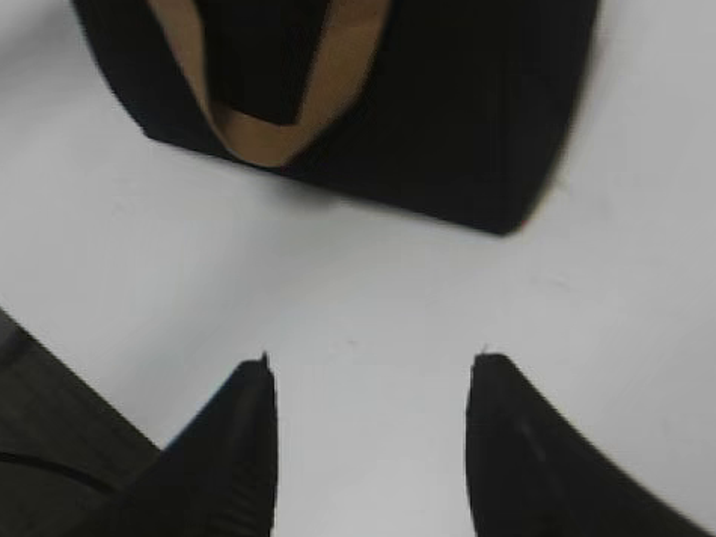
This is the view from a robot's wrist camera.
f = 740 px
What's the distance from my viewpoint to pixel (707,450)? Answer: 34.8cm
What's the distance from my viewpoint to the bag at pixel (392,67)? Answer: 33.9cm
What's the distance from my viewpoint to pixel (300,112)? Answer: 37.6cm
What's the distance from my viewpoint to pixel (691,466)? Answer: 34.6cm
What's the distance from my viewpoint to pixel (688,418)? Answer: 35.7cm
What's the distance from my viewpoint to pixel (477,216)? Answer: 40.1cm
